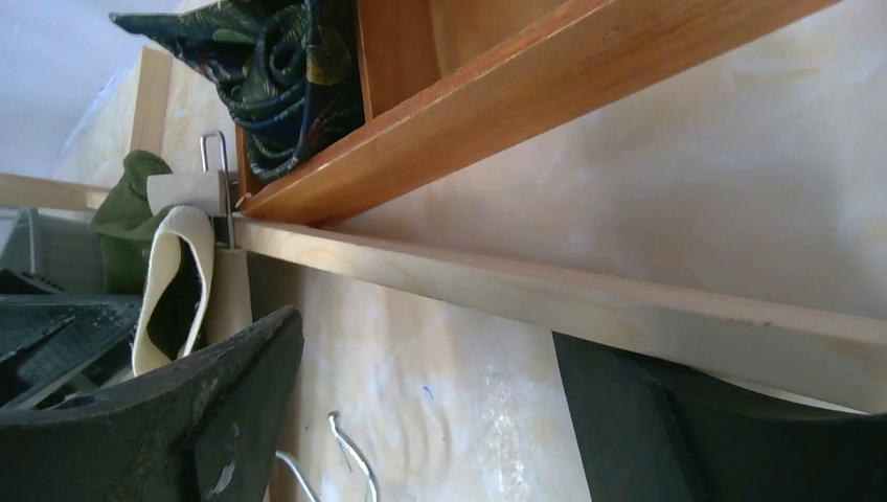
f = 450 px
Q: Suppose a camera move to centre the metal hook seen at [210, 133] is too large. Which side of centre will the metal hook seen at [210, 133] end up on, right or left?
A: Right.
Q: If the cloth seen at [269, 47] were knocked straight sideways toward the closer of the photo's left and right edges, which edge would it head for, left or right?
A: Left.
